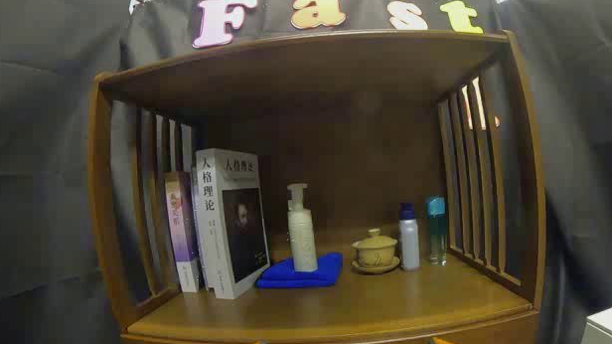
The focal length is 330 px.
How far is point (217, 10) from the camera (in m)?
1.15
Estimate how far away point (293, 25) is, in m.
1.20
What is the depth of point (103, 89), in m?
0.32
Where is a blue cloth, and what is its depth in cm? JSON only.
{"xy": [279, 277], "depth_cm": 52.8}
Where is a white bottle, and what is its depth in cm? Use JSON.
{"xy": [297, 216], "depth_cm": 57.9}
